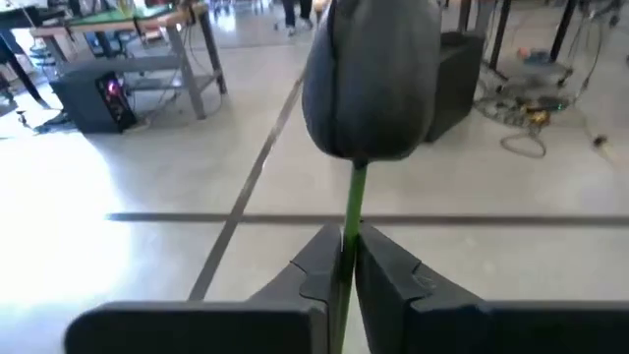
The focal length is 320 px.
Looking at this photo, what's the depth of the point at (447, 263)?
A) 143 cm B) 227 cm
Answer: A
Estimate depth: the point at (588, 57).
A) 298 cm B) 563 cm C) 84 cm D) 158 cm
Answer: A
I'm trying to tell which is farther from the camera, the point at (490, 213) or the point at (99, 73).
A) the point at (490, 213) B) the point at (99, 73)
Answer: B
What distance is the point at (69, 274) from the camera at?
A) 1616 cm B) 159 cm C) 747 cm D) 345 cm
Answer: B
